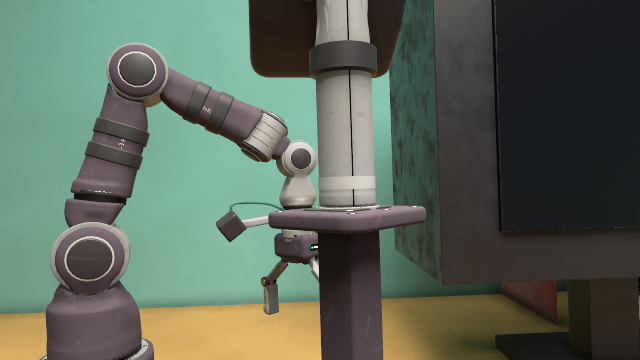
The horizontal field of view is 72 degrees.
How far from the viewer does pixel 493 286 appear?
1.226m

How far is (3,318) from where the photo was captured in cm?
113.9

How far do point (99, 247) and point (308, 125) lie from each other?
0.838m

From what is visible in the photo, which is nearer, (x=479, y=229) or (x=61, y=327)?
(x=61, y=327)

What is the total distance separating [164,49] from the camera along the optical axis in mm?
1202

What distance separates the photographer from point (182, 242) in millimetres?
1199

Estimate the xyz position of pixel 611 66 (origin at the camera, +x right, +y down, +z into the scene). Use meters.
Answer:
(0.395, -0.154, 0.598)

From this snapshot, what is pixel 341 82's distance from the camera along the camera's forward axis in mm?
208

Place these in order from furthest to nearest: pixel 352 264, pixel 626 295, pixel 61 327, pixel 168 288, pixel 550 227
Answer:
pixel 168 288
pixel 626 295
pixel 550 227
pixel 61 327
pixel 352 264

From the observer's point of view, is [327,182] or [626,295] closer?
[327,182]

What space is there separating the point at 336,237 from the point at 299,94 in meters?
1.036

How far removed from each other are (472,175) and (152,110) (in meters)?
0.911

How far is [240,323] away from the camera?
3.400 ft

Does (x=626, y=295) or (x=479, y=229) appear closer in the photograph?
(x=479, y=229)

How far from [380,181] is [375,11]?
0.976m

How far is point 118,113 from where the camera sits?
1.463 ft

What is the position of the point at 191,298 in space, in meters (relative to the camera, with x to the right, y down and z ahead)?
(-0.348, 0.321, 1.199)

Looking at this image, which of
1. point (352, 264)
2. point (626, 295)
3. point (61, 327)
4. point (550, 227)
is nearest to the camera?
point (352, 264)

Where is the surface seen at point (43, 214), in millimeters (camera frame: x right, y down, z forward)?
(-743, 93, 1188)

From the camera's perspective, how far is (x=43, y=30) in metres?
1.191

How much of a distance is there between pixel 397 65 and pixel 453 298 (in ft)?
2.233

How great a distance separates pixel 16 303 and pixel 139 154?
101.9 centimetres

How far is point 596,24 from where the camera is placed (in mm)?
598
